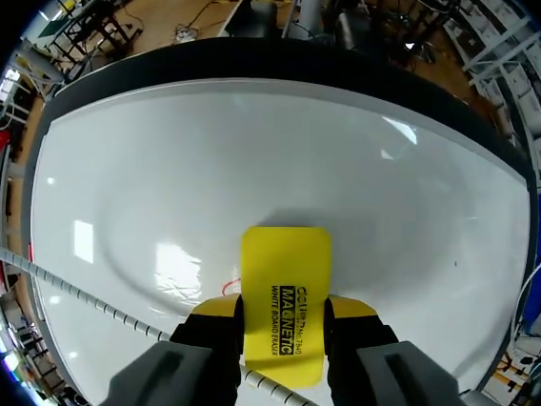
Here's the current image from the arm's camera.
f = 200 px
Query: i need the depth for the flat yellow magnetic eraser at 286,300
(A) 0.092 m
(B) 0.029 m
(C) 0.052 m
Result: (A) 0.092 m
Query: Distance of pixel 283,176 from the lens?
(A) 0.134 m
(B) 0.075 m
(C) 0.425 m
(D) 0.239 m
Result: (A) 0.134 m
Query: What's the straight distance from pixel 146,70 over to the flat yellow magnetic eraser at 286,300?
(A) 0.394 m
(B) 0.243 m
Result: (B) 0.243 m
Query: Please tell me the depth of pixel 224,104 as seen from the camera.
(A) 0.233 m
(B) 0.140 m
Result: (B) 0.140 m
Query: Depth reading at pixel 386,153?
(A) 0.630 m
(B) 0.134 m
(C) 0.062 m
(D) 0.291 m
Result: (B) 0.134 m
